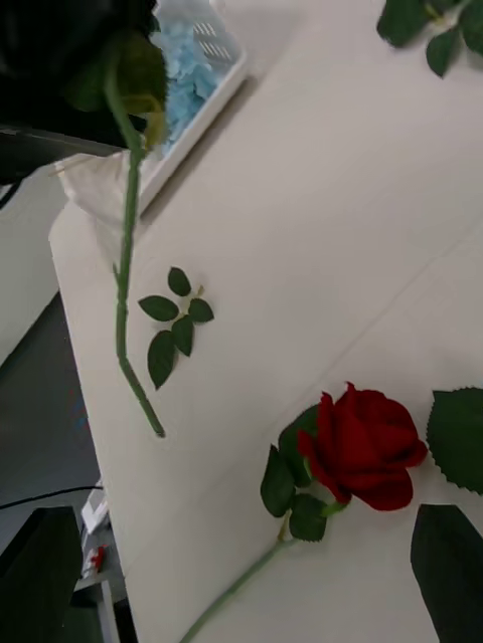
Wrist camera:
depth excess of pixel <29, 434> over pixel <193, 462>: 1.832 metres
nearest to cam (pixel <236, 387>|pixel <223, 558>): pixel <223, 558>
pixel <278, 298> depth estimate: 0.419 metres
